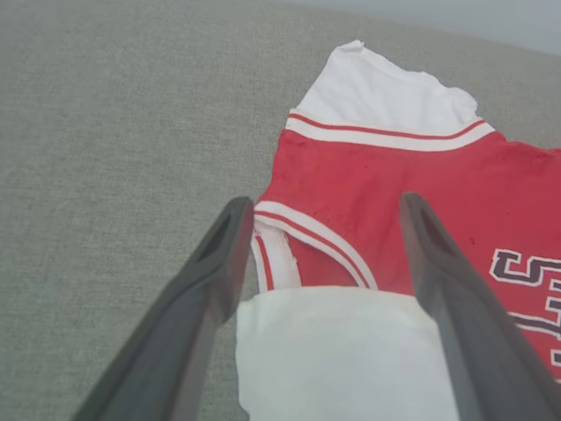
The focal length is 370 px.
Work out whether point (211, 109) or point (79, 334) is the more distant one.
Point (211, 109).
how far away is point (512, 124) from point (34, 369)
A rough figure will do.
37 cm.
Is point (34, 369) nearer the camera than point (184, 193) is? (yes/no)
Yes.
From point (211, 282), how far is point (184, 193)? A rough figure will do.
17 cm.
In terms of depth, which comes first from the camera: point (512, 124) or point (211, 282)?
Point (211, 282).
